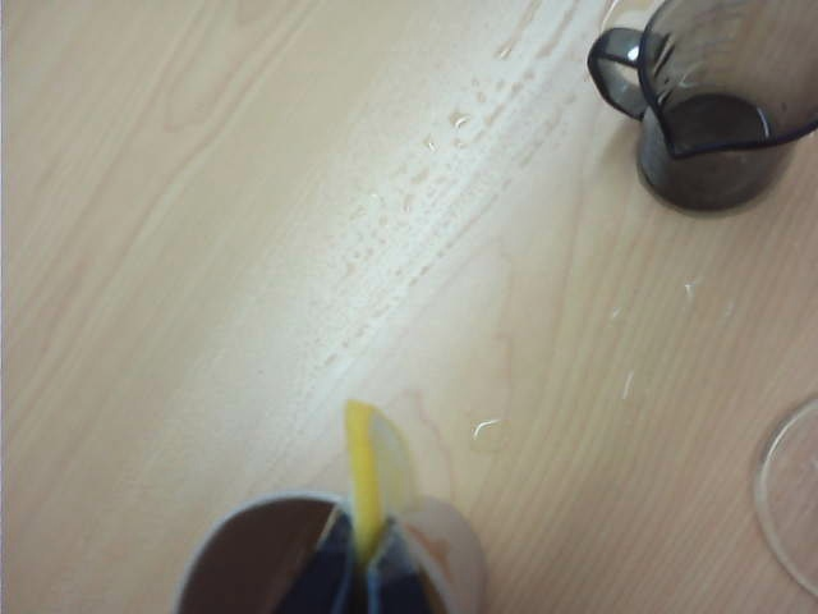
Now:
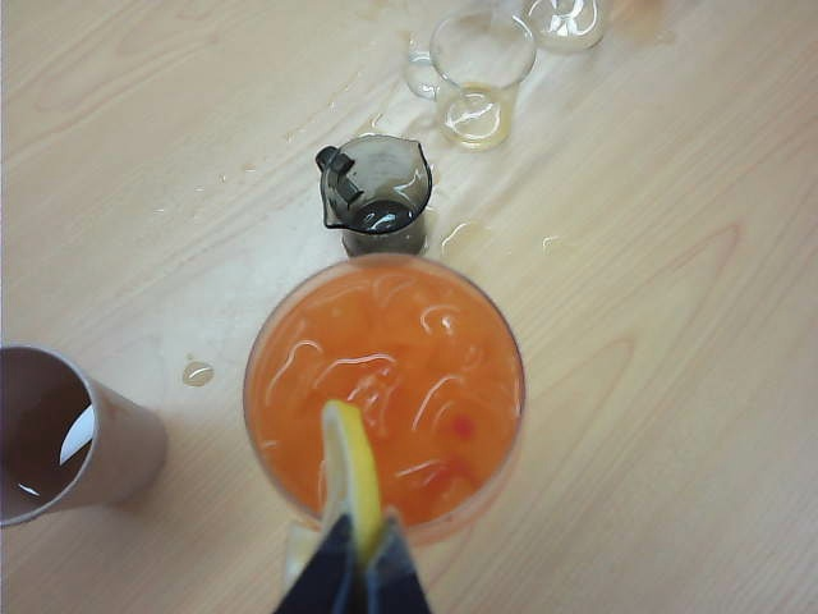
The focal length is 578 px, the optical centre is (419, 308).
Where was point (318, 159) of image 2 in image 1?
[595, 56]
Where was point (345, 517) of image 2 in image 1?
on the gripper
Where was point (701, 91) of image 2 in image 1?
out of view
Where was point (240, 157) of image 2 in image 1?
[445, 107]
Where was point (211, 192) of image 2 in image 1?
[421, 169]
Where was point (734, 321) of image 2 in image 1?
out of view
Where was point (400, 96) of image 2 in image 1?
out of view
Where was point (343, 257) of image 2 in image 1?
[651, 207]
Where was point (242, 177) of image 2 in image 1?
[456, 134]
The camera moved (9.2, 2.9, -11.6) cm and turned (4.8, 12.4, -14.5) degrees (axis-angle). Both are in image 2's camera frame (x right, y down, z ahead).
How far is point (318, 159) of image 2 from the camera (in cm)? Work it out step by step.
Same point in image 1: (595, 56)
Lens distortion: small
With the camera's turn undone = (595, 56) rotated by (-4.8, -12.4, 14.5) degrees = (509, 155)
Parallax in x = 509 - 318 = 191 px
Pixels from centre = 509 - 419 = 90 px
Depth = (focal length * move right - pixels from centre * move ahead) / parallax = (578 * 9.2 - 90 * (-11.6)) / 191 = (5317.6 - (-1044)) / 191 = 6361.6 / 191 = 33.3 cm
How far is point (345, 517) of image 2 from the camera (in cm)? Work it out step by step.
Same point in image 1: it moves with the camera, so can't triangulate
Depth by eye ≈ 9.4 cm
